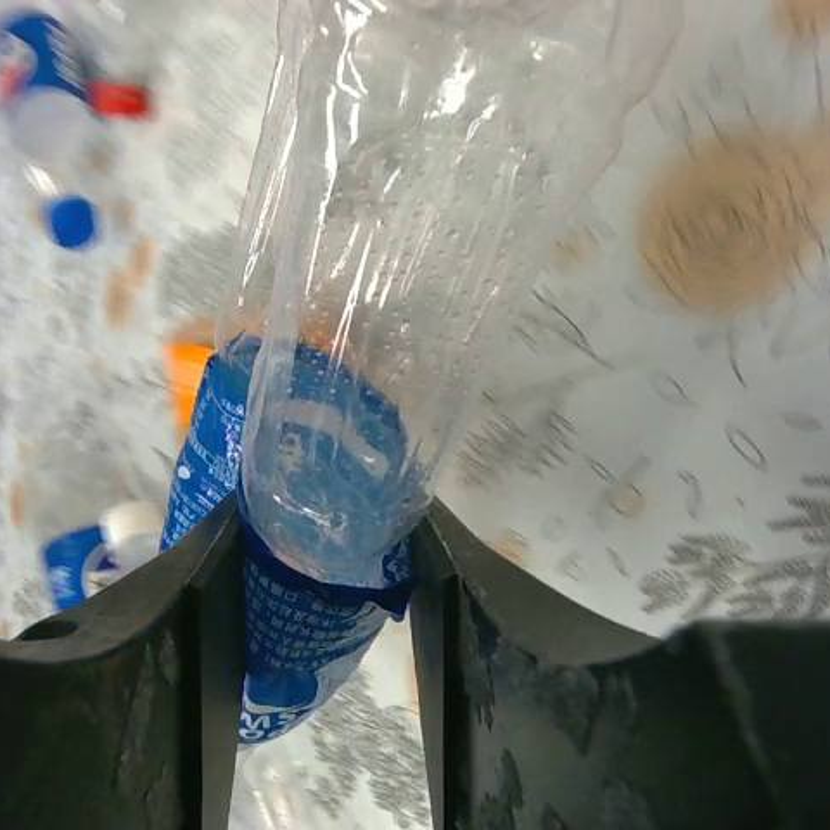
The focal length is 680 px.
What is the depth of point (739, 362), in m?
0.17
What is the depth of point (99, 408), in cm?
47.0
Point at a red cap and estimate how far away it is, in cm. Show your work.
Pixel: (111, 99)
Edges: (89, 96), (149, 104)
Apparent span = sqrt((149 - 89)^2 + (104 - 96)^2) = 61 px
True span ≈ 3.5 cm
Distance = focal length * true span / apparent span = 680 * 3.5 / 61 = 39.0 cm
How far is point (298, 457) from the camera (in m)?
0.13
